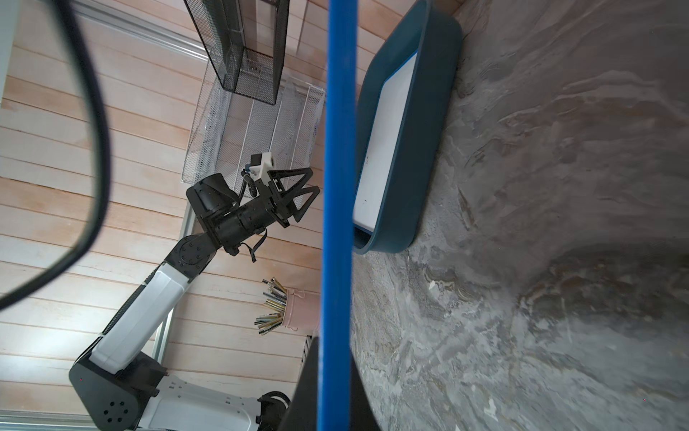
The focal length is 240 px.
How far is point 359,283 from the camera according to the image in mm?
511

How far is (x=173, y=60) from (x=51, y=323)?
75.3 cm

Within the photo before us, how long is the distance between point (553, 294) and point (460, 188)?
0.138m

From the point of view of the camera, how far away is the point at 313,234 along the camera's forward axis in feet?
2.607

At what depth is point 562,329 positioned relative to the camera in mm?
165

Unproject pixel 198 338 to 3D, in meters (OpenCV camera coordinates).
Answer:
(-0.400, 0.358, 0.732)

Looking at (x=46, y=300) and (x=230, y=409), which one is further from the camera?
(x=46, y=300)

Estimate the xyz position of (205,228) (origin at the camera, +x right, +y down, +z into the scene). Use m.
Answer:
(-0.213, 0.025, 0.411)

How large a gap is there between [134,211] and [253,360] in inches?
21.66

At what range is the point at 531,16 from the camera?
23.7 cm

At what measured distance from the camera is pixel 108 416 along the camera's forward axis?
14.63 inches

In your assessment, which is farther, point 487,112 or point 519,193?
point 487,112

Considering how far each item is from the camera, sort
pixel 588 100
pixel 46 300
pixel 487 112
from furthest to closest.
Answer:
1. pixel 46 300
2. pixel 487 112
3. pixel 588 100

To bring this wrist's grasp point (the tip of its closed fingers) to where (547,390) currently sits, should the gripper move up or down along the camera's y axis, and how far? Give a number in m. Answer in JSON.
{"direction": "down", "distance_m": 0.064}

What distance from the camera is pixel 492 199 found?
239mm

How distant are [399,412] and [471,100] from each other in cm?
37.8

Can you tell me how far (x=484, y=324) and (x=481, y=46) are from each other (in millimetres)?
301

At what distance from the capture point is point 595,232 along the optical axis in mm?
158

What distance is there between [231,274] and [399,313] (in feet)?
1.861

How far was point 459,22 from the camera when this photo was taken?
1.154 ft

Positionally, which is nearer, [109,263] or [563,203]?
[563,203]

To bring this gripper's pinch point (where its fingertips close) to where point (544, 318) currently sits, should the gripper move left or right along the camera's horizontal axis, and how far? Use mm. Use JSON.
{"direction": "right", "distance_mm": 157}

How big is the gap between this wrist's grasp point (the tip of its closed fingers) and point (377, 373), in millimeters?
342

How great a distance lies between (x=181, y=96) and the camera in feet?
2.277

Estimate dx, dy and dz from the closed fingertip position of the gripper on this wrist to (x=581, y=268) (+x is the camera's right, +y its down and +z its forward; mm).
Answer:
(169, -15, 67)

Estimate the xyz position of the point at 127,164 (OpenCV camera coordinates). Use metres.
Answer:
(-0.569, -0.126, 0.674)

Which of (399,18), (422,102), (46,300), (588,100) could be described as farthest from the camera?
(46,300)
